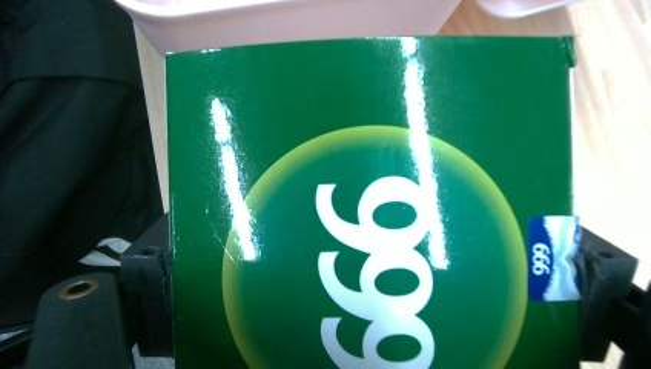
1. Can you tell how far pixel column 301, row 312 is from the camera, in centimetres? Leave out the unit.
6
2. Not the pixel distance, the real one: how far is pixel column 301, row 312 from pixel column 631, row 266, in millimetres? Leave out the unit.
65
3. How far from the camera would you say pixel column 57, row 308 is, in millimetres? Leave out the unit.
58
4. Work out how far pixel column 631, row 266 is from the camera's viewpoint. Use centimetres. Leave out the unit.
6
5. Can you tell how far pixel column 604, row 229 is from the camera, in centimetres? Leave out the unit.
25
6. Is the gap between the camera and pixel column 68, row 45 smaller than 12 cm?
No
